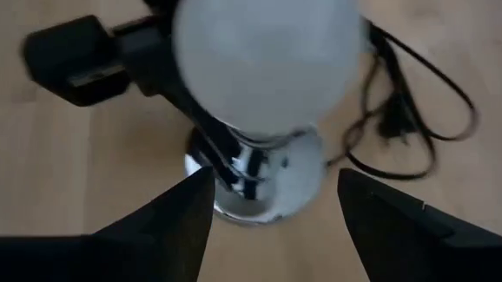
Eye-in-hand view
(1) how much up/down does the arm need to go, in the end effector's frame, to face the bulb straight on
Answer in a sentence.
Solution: You need 5.1 centimeters up.
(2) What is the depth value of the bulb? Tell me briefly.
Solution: 7.8 centimeters, roughly.
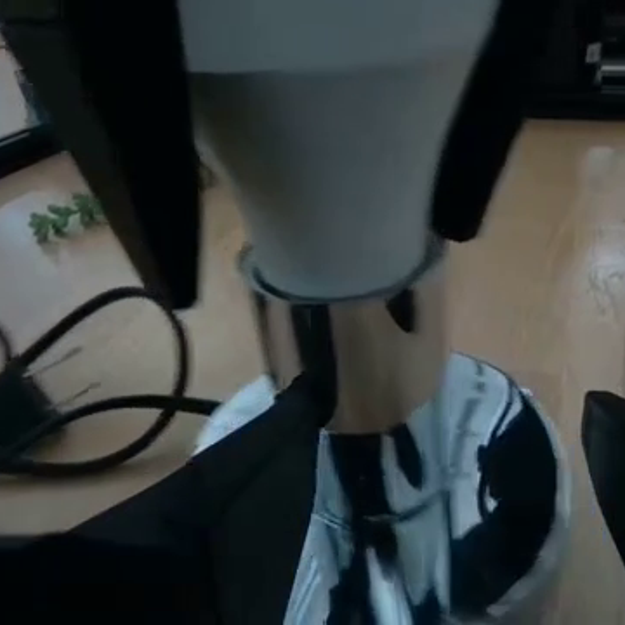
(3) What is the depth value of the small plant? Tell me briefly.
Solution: 31.2 centimeters, roughly.
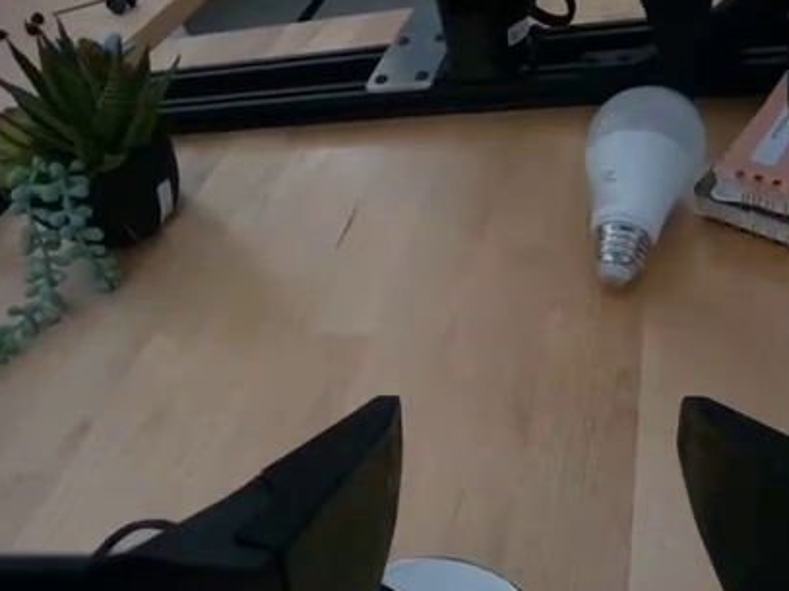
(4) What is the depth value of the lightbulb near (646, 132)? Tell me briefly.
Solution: 29.5 centimeters, roughly.
